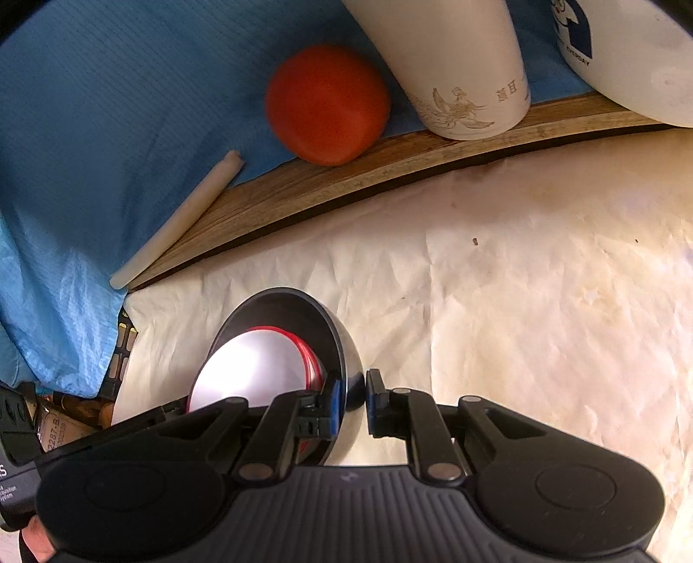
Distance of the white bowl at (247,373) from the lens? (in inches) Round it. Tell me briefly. Relative to the camera, the white bowl at (247,373) sits at a depth of 7 inches.
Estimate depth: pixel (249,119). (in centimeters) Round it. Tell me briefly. Relative to the camera, pixel (249,119) sits at a depth of 21 centimeters.
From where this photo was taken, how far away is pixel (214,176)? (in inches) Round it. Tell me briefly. The depth of pixel (214,176) is 9 inches.
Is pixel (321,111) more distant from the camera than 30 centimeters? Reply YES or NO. NO
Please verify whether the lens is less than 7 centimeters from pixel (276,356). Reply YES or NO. NO
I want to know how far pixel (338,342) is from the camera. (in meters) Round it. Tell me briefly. Measured from the camera, pixel (338,342) is 0.14 meters away.
